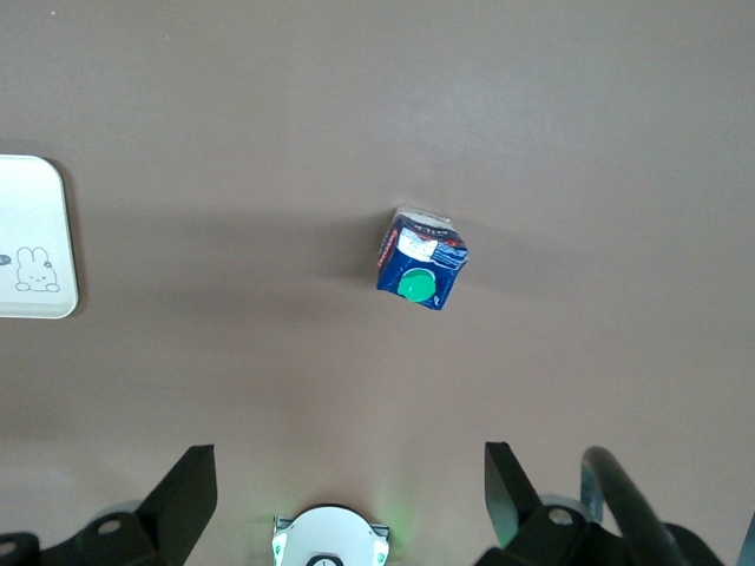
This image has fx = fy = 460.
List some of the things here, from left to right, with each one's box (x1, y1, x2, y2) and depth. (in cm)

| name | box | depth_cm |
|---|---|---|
| white plastic tray | [0, 154, 78, 318] | 61.6 |
| blue milk carton | [376, 206, 468, 310] | 41.5 |

